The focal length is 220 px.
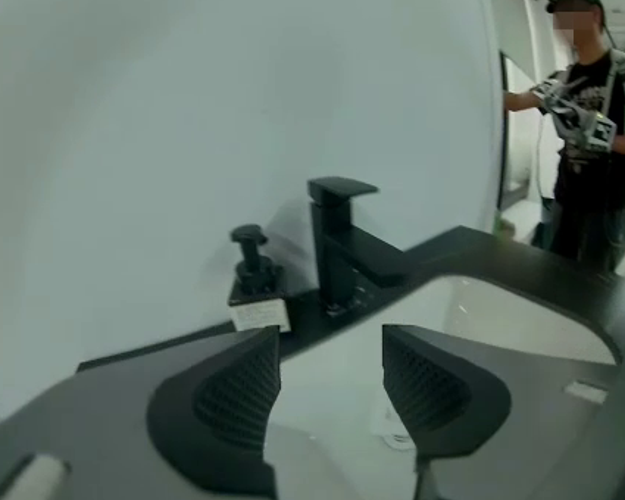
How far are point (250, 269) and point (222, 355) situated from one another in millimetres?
187

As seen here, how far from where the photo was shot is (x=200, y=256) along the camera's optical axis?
265 millimetres

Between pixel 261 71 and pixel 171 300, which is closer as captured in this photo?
pixel 261 71

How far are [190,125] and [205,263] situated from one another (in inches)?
6.50

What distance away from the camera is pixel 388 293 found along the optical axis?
1.057 ft

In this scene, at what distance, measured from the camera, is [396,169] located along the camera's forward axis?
35.5 centimetres

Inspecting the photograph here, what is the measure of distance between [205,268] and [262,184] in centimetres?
12.9

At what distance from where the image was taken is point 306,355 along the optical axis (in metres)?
0.252

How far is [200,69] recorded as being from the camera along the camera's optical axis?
188 mm

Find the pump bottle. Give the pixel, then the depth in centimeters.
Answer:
[252,271], 25.3 centimeters

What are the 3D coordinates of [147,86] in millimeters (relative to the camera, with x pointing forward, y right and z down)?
(171, -182, -168)

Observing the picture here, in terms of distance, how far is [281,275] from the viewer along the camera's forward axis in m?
0.288

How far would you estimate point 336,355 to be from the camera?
0.266 metres

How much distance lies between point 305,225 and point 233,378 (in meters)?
0.260

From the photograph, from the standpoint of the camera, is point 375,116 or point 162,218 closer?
point 162,218

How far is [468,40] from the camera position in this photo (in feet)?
1.046

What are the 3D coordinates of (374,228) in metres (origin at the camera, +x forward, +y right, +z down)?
(0.376, 0.108, -0.036)

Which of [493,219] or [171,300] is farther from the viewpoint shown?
[493,219]
